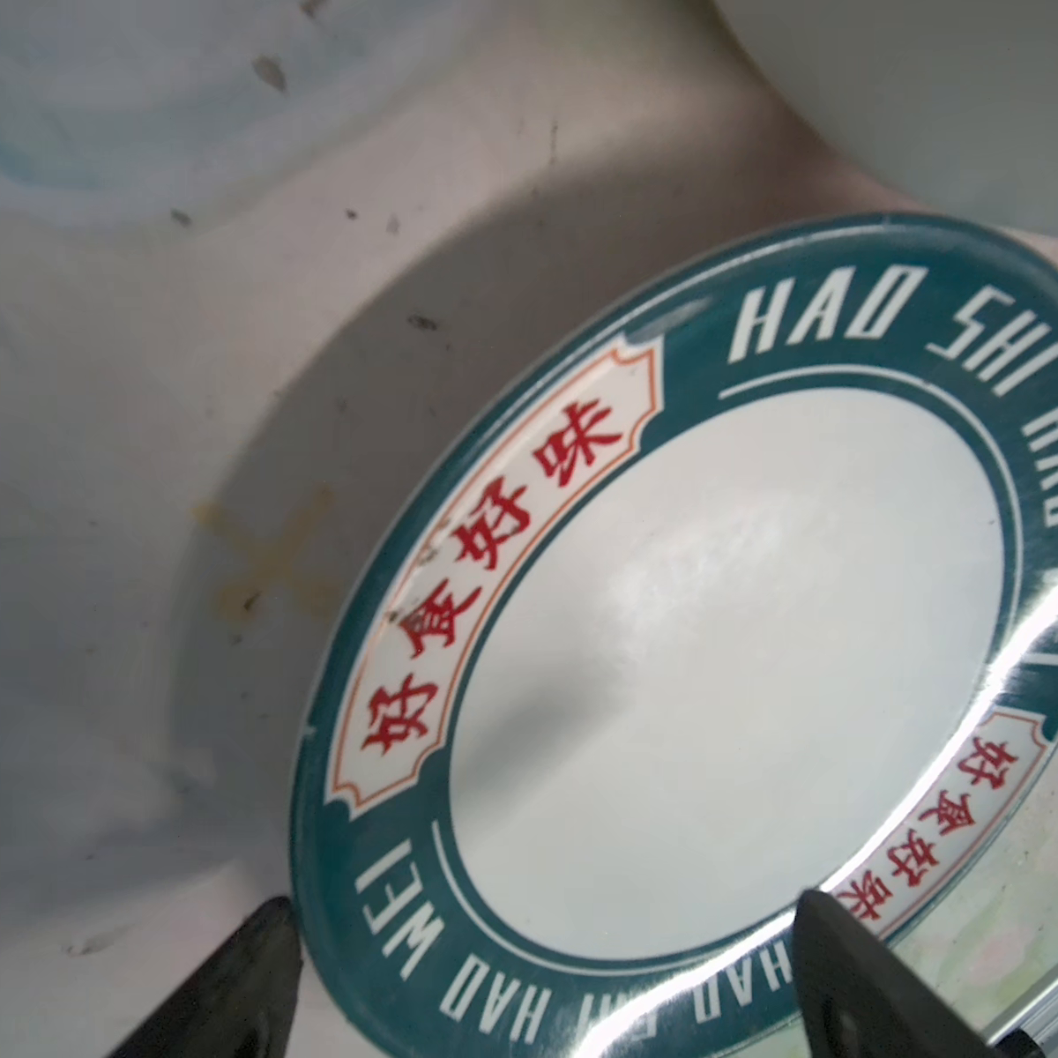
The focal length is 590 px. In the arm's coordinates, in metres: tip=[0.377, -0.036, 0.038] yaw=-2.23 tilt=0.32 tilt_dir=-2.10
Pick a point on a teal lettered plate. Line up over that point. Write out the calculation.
Teal lettered plate: at (715, 651)
Spot straight below the gripper: (497, 809)
Error right in the picture ≈ 0.045 m
Error up in the picture ≈ 0.024 m
Picture right, in the arm's axes = (cos(yaw), sin(yaw)) = (cos(-2.23), sin(-2.23)) = (-0.612, -0.790)
Picture up, in the arm's axes = (-sin(yaw), cos(yaw)) = (0.790, -0.612)
Move = error right × picture right + error up × picture up = 0.045 × (-0.612, -0.790) + 0.024 × (0.790, -0.612) = (-0.009, -0.050) m
New position = tip + move = (0.377, -0.036) + (-0.009, -0.050) = (0.368, -0.086) m
Distance to move = √((-0.009)² + (-0.050)²) = 0.051 m
Lined up already (within 0.02 m)? 0.051 ≥ 0.02, so no
